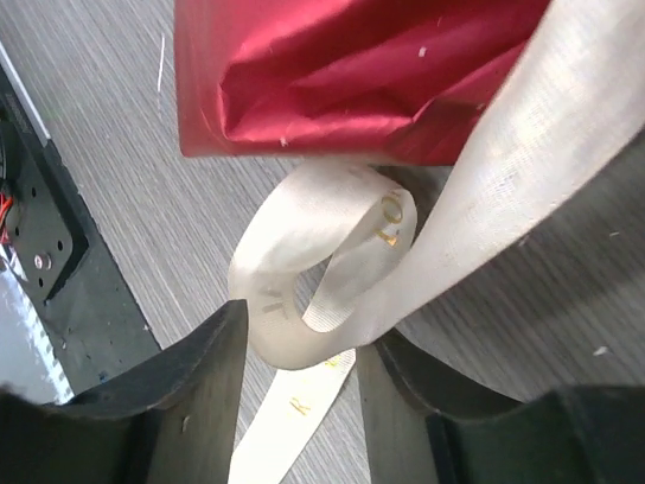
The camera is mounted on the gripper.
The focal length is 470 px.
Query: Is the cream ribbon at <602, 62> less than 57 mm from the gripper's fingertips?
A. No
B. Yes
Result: A
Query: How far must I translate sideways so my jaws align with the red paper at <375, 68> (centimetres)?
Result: 1.6 cm right
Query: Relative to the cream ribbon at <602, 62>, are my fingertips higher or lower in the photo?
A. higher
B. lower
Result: B
